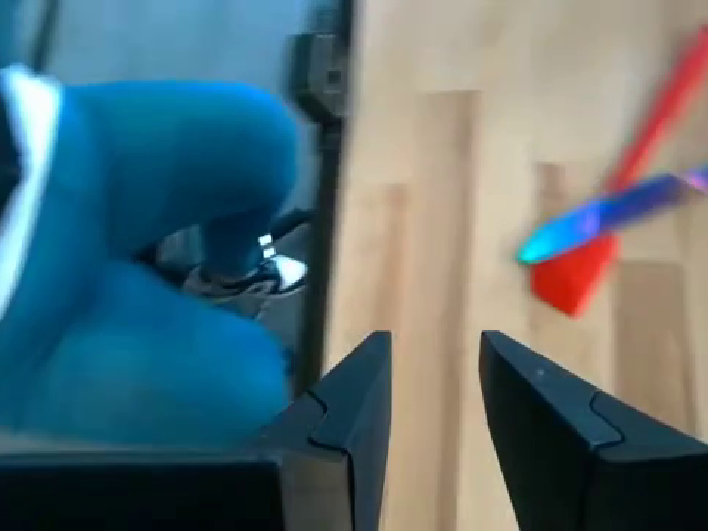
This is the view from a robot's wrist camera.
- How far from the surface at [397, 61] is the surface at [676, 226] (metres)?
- 0.223m
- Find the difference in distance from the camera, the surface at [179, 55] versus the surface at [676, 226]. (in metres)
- 1.333m
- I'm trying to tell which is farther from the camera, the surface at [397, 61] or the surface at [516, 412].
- The surface at [397, 61]
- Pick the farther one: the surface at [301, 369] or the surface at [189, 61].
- The surface at [189, 61]
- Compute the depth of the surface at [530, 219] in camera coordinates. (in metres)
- 0.299m
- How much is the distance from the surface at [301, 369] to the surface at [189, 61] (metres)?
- 1.521m
